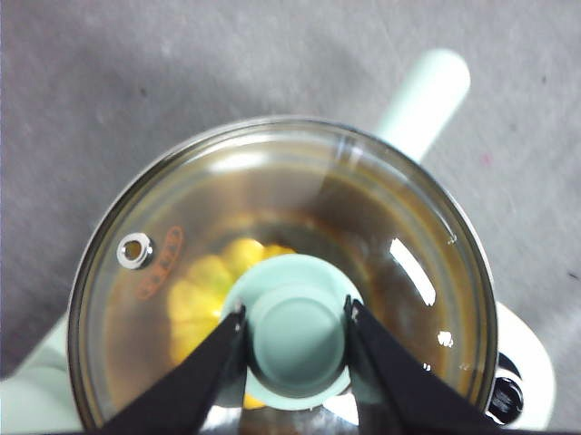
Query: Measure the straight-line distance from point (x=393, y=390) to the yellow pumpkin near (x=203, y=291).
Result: 9.5 centimetres
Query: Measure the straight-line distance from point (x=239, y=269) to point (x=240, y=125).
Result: 5.7 centimetres
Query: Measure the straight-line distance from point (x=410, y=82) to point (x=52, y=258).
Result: 25.9 centimetres
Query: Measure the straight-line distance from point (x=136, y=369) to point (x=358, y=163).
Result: 11.5 centimetres
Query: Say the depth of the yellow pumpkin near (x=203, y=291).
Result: 15.6 centimetres
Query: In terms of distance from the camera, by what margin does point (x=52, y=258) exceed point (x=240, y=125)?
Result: 12.3 centimetres
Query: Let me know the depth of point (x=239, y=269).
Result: 15.7 centimetres
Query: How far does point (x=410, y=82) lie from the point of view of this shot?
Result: 20.9 centimetres
